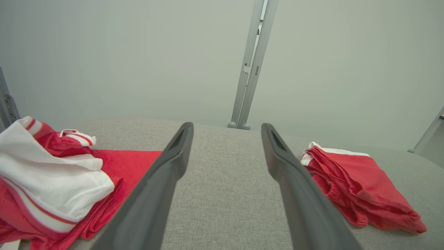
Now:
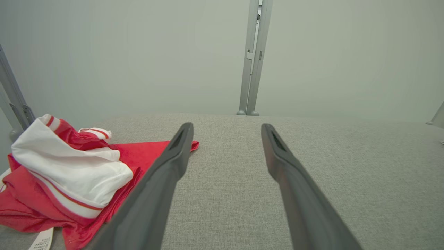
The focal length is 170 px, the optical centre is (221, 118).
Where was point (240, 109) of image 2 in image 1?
[232, 120]
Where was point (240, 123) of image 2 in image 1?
[232, 137]
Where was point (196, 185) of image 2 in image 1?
[180, 203]
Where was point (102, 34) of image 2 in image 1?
[99, 31]
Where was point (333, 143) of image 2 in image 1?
hidden
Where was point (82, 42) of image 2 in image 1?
[77, 36]
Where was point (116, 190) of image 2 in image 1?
[94, 203]
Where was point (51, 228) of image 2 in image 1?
[18, 240]
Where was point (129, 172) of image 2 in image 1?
[111, 184]
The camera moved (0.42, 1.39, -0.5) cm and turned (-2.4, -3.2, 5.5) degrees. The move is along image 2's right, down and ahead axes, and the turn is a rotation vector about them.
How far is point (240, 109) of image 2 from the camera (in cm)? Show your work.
In image 1: (232, 120)
Lens distortion: small
Corrected for the turn = (232, 120) rotated by (2.4, 3.2, -5.5) degrees = (241, 111)
Parallax in y = 111 - 109 = 2 px, too small to triangulate
Estimated depth ≈ 78.2 cm
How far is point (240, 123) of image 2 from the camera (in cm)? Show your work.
In image 1: (232, 137)
Lens distortion: small
Corrected for the turn = (232, 137) rotated by (2.4, 3.2, -5.5) degrees = (243, 128)
Parallax in y = 128 - 123 = 5 px, too small to triangulate
Estimated depth ≈ 42.1 cm
